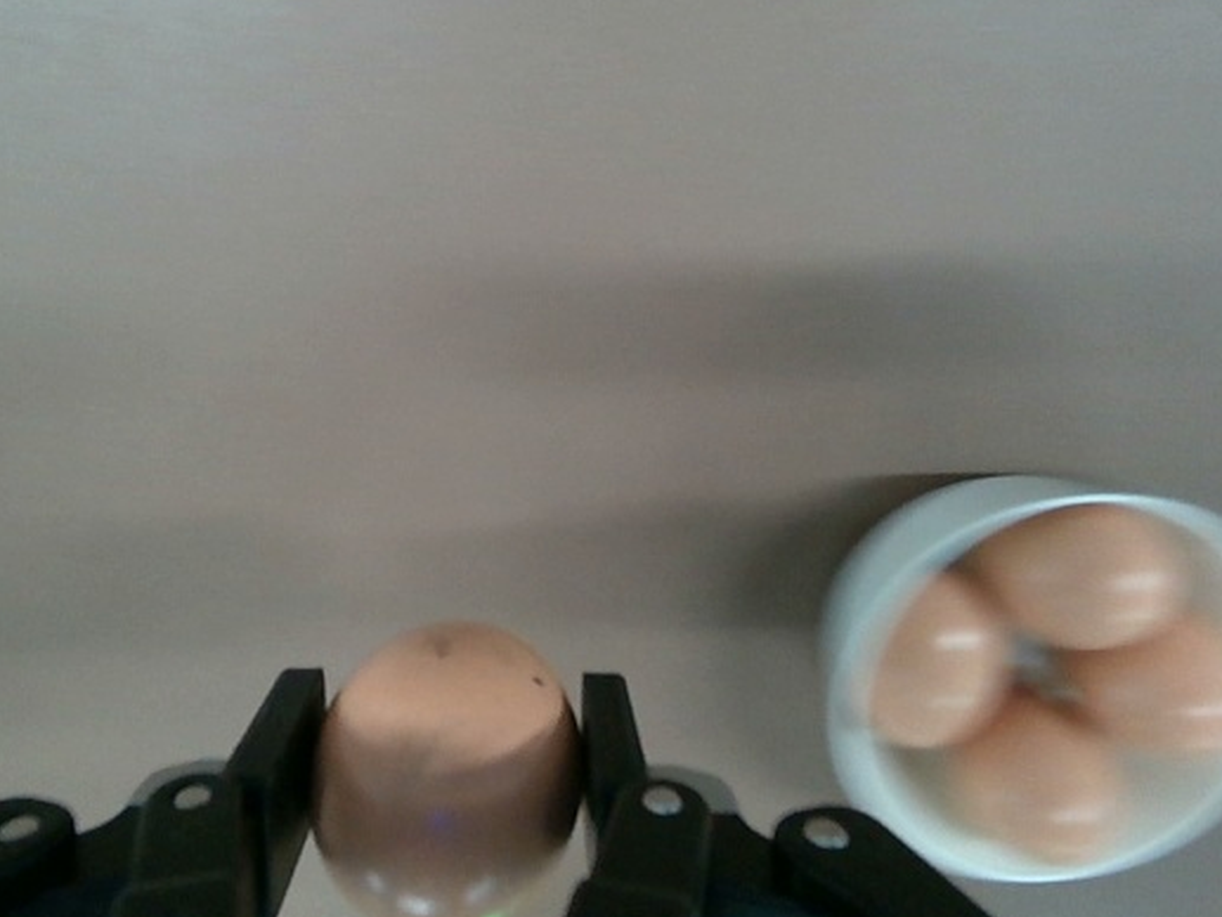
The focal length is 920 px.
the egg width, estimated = 5 cm.
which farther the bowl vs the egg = The bowl.
